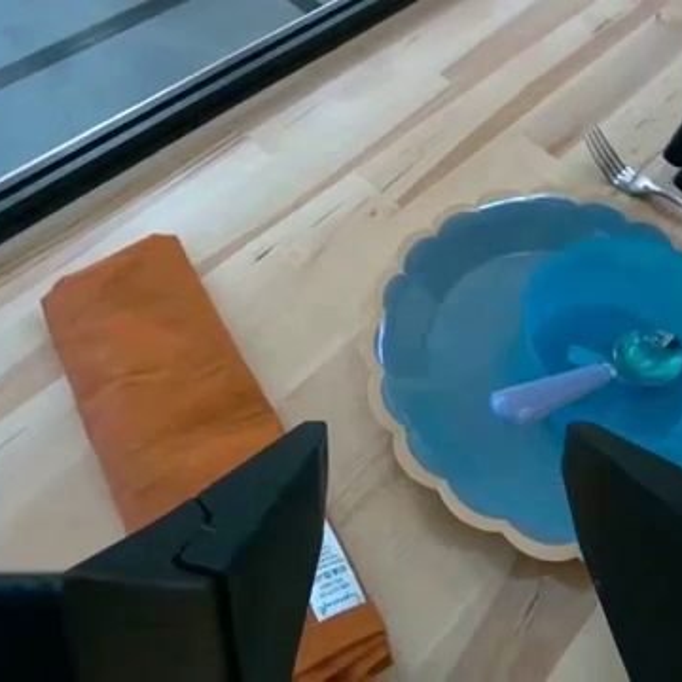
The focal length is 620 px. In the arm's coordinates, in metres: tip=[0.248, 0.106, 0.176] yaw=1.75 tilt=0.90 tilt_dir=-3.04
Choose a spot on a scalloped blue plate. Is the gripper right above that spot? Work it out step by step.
Scalloped blue plate: pixel (436, 323)
Where the gripper would land: (387, 613)
Error right in the image ≈ 0.025 m
Error up in the image ≈ 0.148 m
Image right, in the arm's axes = (cos(yaw), sin(yaw)) = (cos(1.75), sin(1.75)) = (-0.178, 0.984)
Image up, in the arm's axes = (-sin(yaw), cos(yaw)) = (-0.984, -0.178)
Move = error right × image right + error up × image up = 0.025 × (-0.178, 0.984) + 0.148 × (-0.984, -0.178) = (-0.150, -0.002) m
Goal = tip + move = (0.248, 0.106) + (-0.150, -0.002) = (0.098, 0.104) m
Length of the move = √((-0.150)² + (-0.002)²) = 0.150 m
Lined up (within 0.02 m)? 0.150 ≥ 0.02, so no
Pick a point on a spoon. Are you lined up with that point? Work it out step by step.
Spoon: pixel (588, 381)
Where the gripper would land: (387, 613)
Error right in the image ≈ 0.102 m
Error up in the image ≈ 0.111 m
Image right, in the arm's axes = (cos(yaw), sin(yaw)) = (cos(1.75), sin(1.75)) = (-0.178, 0.984)
Image up, in the arm's axes = (-sin(yaw), cos(yaw)) = (-0.984, -0.178)
Move = error right × image right + error up × image up = 0.102 × (-0.178, 0.984) + 0.111 × (-0.984, -0.178) = (-0.127, 0.081) m
Goal = tip + move = (0.248, 0.106) + (-0.127, 0.081) = (0.121, 0.187) m
Length of the move = √((-0.127)² + 0.081²) = 0.151 m
Lined up (within 0.02 m)? 0.151 ≥ 0.02, so no
